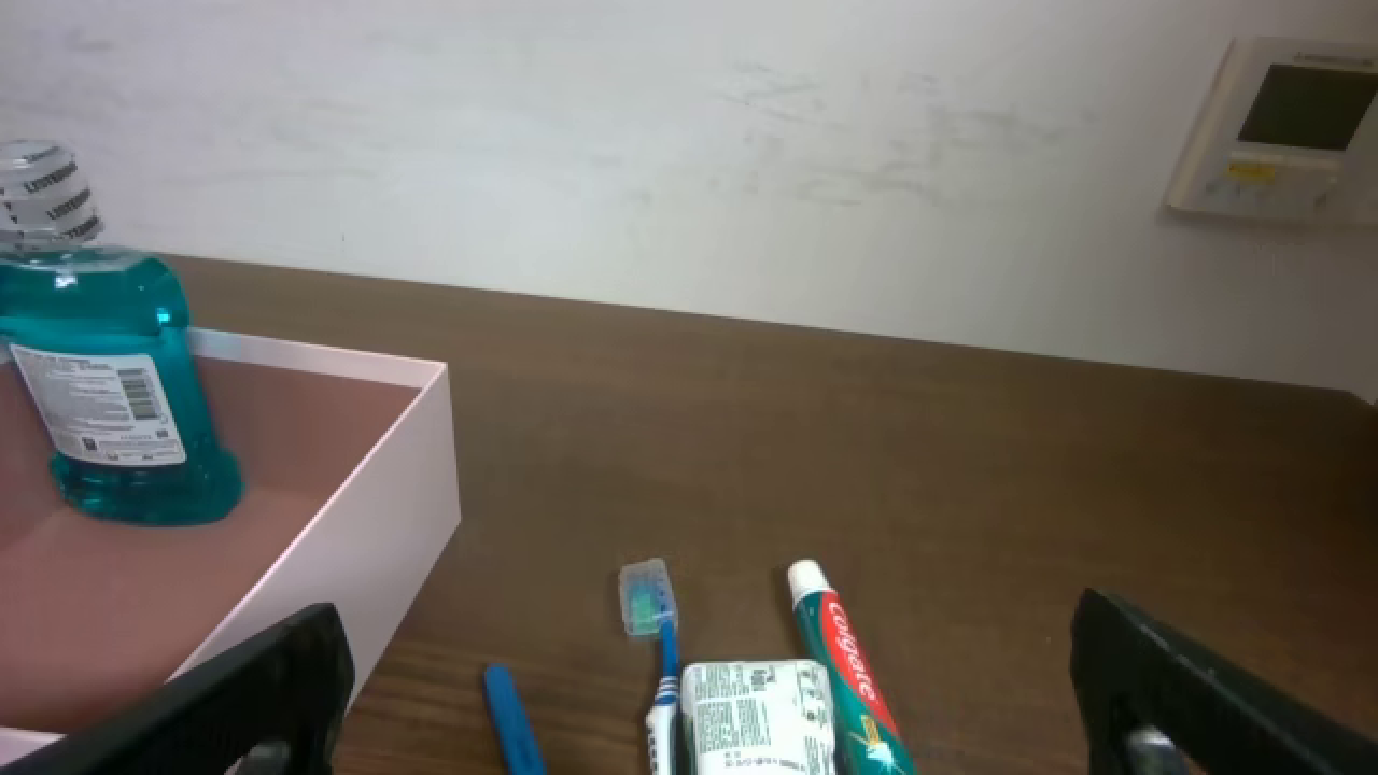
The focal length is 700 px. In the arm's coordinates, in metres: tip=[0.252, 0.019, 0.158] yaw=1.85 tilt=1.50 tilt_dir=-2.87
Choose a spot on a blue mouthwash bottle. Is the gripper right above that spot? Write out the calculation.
Blue mouthwash bottle: at (93, 302)
Spot straight below the gripper: below the image
Offset right in the image ≈ -0.232 m
Offset up in the image ≈ 0.189 m
Image right, in the arm's axes = (cos(yaw), sin(yaw)) = (cos(1.85), sin(1.85)) = (-0.276, 0.961)
Image up, in the arm's axes = (-sin(yaw), cos(yaw)) = (-0.961, -0.276)
Move = offset right × image right + offset up × image up = -0.232 × (-0.276, 0.961) + 0.189 × (-0.961, -0.276) = (-0.118, -0.275) m
Goal = tip + move = (0.252, 0.019) + (-0.118, -0.275) = (0.134, -0.256) m
Distance to move = √((-0.118)² + (-0.275)²) = 0.299 m
Lined up (within 0.02 m)? 0.299 ≥ 0.02, so no
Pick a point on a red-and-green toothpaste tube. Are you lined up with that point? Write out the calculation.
Red-and-green toothpaste tube: at (868, 735)
Spot straight below the gripper: below the image
Offset right in the image ≈ 0.082 m
Offset up in the image ≈ 0.095 m
Image right, in the arm's axes = (cos(yaw), sin(yaw)) = (cos(1.85), sin(1.85)) = (-0.276, 0.961)
Image up, in the arm's axes = (-sin(yaw), cos(yaw)) = (-0.961, -0.276)
Move = offset right × image right + offset up × image up = 0.082 × (-0.276, 0.961) + 0.095 × (-0.961, -0.276) = (-0.114, 0.053) m
Goal = tip + move = (0.252, 0.019) + (-0.114, 0.053) = (0.138, 0.072) m
Distance to move = √((-0.114)² + 0.053²) = 0.126 m
Lined up (within 0.02 m)? 0.126 ≥ 0.02, so no
